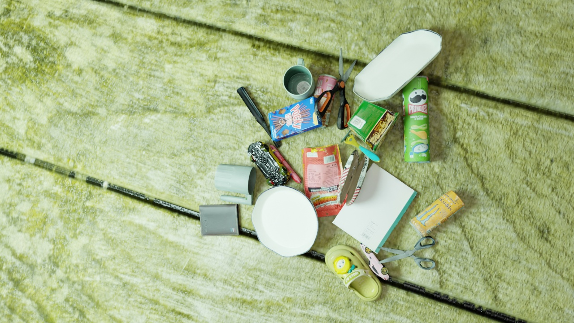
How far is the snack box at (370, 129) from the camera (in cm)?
113.2
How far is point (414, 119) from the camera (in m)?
1.096
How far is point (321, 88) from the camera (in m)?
1.151
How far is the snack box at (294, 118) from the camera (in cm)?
117.4
